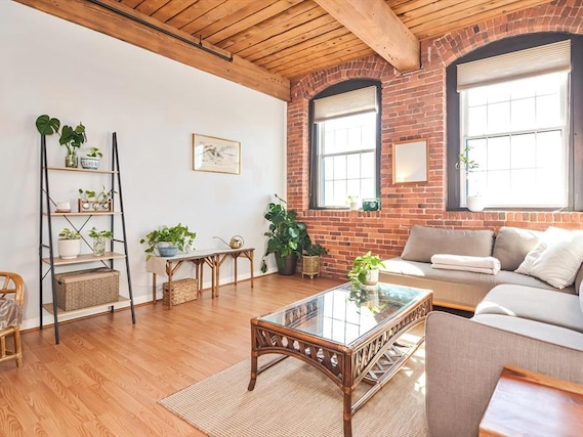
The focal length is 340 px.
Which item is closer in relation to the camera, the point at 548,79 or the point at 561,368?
the point at 561,368

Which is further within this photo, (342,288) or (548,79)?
(548,79)

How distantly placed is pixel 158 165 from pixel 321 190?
8.11 ft

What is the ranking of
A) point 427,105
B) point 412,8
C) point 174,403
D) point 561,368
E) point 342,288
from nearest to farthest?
point 561,368
point 174,403
point 342,288
point 412,8
point 427,105

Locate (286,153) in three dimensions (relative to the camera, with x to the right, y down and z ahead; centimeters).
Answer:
(-8, -107, 559)

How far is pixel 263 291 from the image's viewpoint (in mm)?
4277

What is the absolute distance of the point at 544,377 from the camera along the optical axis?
1067 millimetres

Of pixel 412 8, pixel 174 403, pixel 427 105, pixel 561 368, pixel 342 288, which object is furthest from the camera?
pixel 427 105

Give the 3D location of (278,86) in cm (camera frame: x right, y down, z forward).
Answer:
(-20, -205, 532)

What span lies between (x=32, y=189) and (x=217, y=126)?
2.20 meters

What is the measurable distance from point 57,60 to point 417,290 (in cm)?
372

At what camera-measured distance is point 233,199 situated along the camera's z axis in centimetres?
476

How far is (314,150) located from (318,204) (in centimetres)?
85

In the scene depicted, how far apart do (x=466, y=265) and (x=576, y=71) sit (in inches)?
88.1

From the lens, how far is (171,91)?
4001 millimetres

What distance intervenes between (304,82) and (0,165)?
3948 mm

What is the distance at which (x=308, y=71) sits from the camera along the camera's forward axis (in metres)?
5.17

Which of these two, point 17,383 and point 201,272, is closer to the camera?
point 17,383

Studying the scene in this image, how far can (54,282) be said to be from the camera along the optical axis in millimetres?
2757

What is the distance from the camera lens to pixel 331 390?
1977mm

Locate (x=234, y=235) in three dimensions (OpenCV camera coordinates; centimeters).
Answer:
(-79, 24, 476)

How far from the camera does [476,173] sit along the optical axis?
3.97m

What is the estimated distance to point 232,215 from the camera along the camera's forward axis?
4744 millimetres
